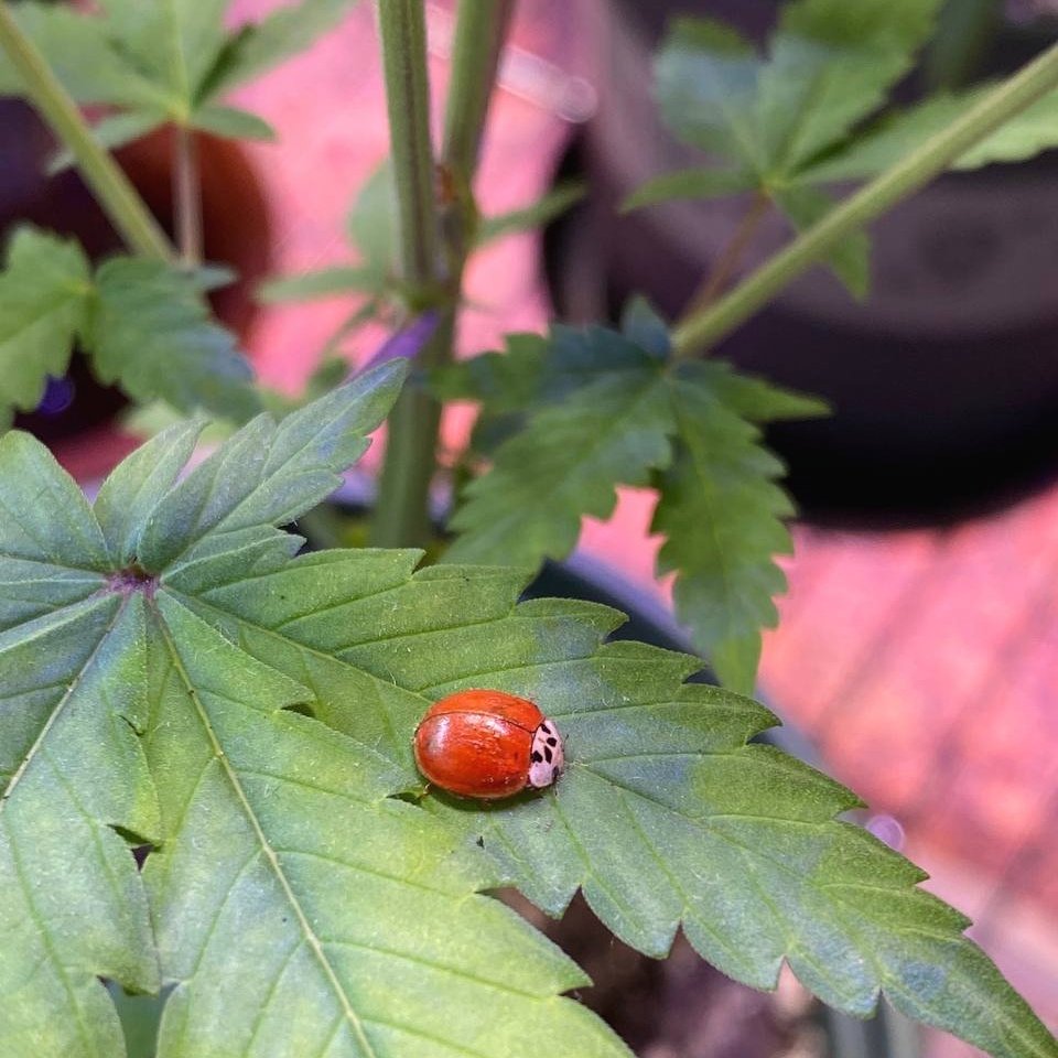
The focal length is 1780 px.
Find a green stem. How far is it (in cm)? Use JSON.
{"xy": [187, 196], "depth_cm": 13.3}
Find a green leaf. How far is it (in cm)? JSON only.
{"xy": [721, 527], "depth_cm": 11.7}
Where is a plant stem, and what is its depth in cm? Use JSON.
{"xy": [414, 269], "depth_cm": 11.8}
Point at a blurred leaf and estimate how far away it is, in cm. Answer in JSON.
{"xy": [565, 468], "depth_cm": 11.7}
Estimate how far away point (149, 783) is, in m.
0.09
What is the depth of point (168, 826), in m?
0.09
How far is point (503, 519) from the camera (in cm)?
11.5
